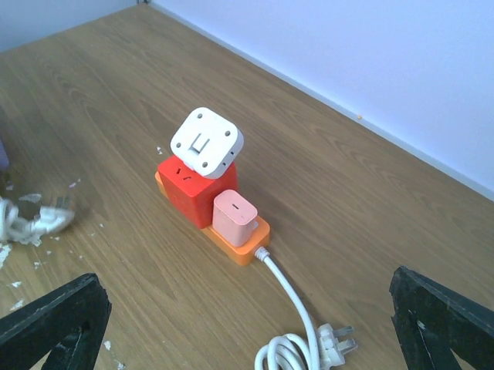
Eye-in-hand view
- If I tell the robot to shift its gripper leftward in the camera frame, will that help it reach the red block at column 191, row 192?
a: no b: yes
- b
- To bring the red block at column 191, row 192 within the gripper's grasp, should the gripper travel toward the camera image's right side?
a: yes b: no
- b
- If the picture were flipped upside down, would the orange socket strip at column 242, row 254 be below the white plug at column 208, row 142?
a: yes b: no
- b
